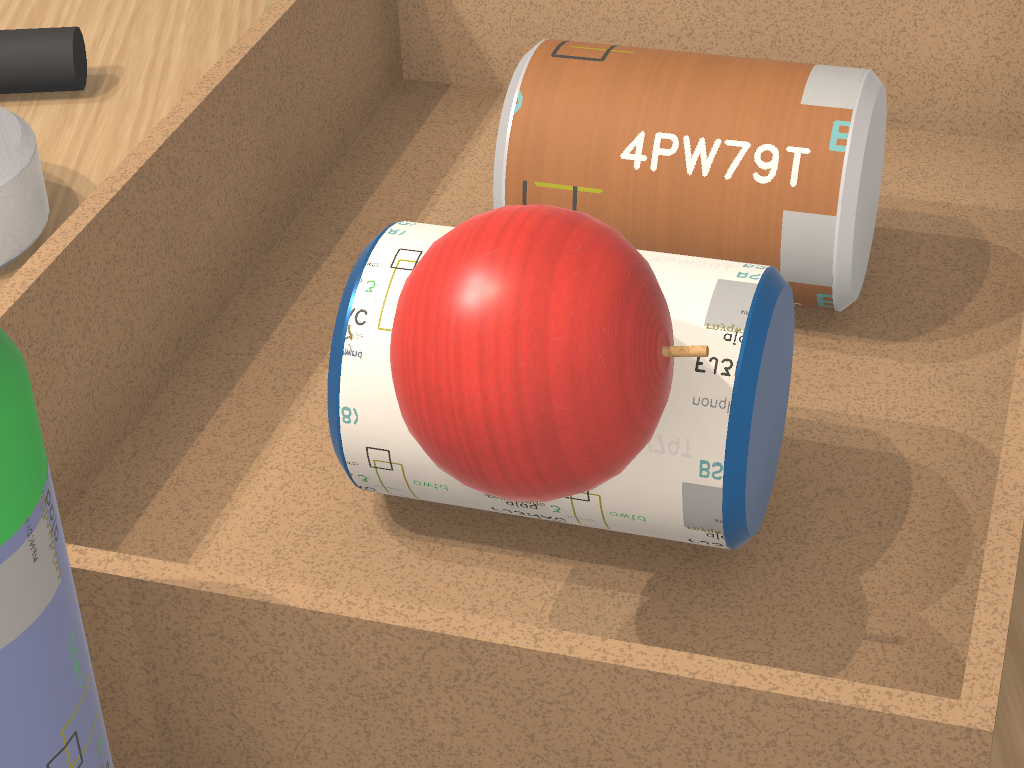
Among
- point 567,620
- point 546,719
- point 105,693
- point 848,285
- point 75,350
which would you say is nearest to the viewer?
point 546,719

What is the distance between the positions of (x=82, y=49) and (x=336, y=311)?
0.692ft

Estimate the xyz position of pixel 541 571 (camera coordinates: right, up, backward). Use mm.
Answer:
(8, -49, -518)

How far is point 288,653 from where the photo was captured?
0.41 m

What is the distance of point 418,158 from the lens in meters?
0.71

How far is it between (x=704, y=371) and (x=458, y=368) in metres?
0.08

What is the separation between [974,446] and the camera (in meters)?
0.56

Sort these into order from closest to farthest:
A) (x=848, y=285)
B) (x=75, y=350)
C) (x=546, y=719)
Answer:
(x=546, y=719), (x=75, y=350), (x=848, y=285)

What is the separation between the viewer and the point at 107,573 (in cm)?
41.2

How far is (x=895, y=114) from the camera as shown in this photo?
2.331ft

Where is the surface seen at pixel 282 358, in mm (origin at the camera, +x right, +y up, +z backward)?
(-71, 8, -606)

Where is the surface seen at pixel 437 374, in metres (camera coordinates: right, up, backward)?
(-0.016, 0.002, -0.427)

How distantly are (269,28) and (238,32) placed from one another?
0.18 m

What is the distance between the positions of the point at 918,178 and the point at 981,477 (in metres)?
0.17

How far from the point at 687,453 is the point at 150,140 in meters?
0.19

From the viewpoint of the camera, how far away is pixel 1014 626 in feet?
1.64

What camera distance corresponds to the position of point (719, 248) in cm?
58.5

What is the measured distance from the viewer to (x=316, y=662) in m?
0.41

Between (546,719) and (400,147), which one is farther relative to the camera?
(400,147)

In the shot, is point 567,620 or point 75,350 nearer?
point 567,620

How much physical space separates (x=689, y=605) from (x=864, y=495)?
0.220 ft

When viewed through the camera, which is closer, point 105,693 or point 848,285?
point 105,693

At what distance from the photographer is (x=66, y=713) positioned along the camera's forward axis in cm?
37.9
